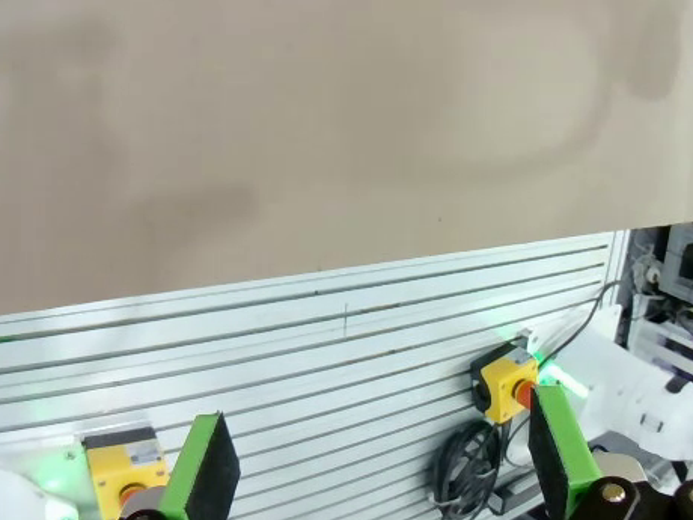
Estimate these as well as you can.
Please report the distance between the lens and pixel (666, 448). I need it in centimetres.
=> About 62.0 centimetres from the camera.
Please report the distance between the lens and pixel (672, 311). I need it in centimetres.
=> About 252.2 centimetres from the camera.
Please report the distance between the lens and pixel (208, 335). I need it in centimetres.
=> About 51.1 centimetres from the camera.
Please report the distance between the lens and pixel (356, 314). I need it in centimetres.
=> About 59.1 centimetres from the camera.
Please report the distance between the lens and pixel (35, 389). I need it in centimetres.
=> About 43.6 centimetres from the camera.
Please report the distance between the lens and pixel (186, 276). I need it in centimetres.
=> About 33.5 centimetres from the camera.
